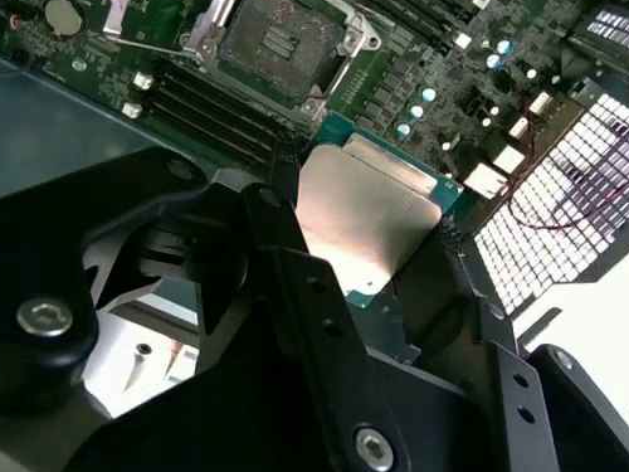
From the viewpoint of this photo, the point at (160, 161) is 4.1 inches away.
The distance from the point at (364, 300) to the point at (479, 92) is 7.9 inches.
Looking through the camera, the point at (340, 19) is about 11.2 inches away.
